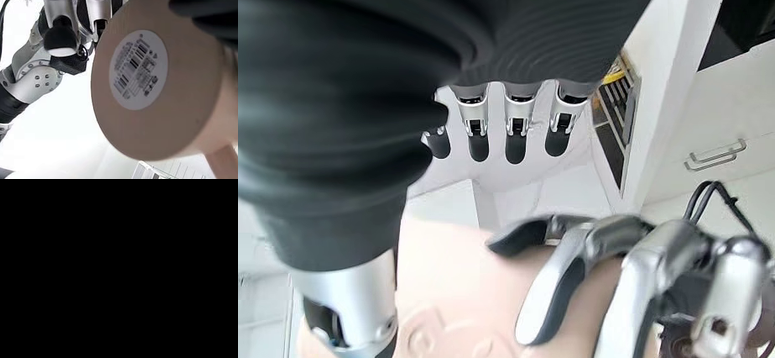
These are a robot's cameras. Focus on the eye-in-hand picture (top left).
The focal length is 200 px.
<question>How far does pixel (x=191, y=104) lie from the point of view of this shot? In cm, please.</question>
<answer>Roughly 7.5cm.</answer>
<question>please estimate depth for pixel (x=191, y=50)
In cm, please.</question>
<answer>Roughly 7.5cm.</answer>
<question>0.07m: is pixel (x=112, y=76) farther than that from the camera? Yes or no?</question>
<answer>Yes.</answer>
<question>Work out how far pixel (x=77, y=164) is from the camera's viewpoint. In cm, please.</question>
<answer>Roughly 196.9cm.</answer>
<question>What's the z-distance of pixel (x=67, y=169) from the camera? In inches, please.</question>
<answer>Roughly 76.4in.</answer>
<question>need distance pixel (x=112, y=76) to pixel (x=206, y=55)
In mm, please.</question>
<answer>Roughly 50mm.</answer>
